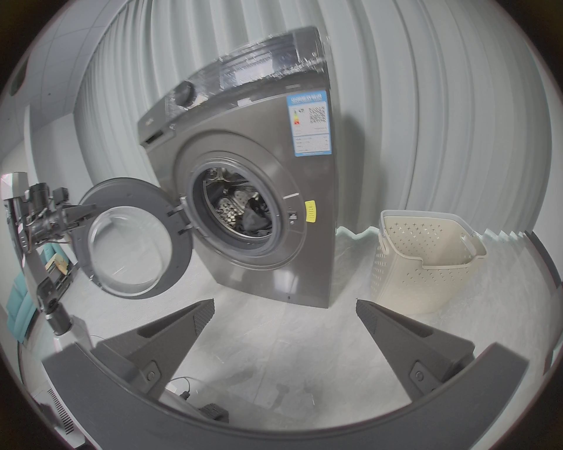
**Tell me whether the surface at (289,223) is closer to the camera than the surface at (272,112).**
No

**Depth estimate for the surface at (188,293), please. Measure in cm. Digits only.**
75.5

**Using depth, how far is the surface at (367,127) from the surface at (280,88) in cm? Digits only.**
59.3

**Please estimate how far the surface at (272,112) lies from the surface at (188,293). Measure in cm. Digits only.**
95.5

**Now determine: the surface at (401,209) or the surface at (367,127), which is farther from the camera?**
surface at (401,209)

